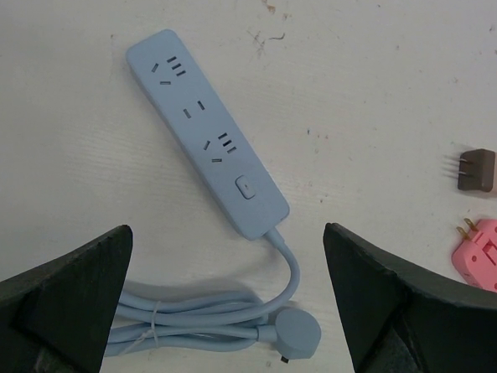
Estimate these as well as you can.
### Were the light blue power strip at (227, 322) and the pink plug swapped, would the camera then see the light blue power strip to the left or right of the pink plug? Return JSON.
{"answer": "right"}

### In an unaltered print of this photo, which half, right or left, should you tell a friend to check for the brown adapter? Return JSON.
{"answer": "right"}

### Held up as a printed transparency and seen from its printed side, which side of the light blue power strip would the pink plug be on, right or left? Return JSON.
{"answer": "right"}

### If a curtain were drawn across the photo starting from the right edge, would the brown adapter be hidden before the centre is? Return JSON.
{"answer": "yes"}

